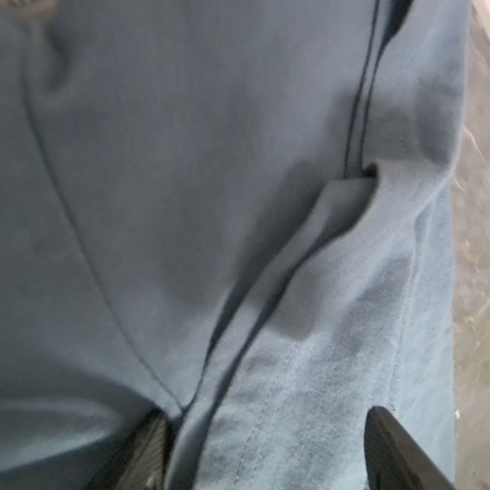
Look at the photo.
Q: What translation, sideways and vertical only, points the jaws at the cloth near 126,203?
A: left by 32 mm / up by 61 mm
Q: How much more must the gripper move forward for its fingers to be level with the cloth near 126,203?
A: 13 mm
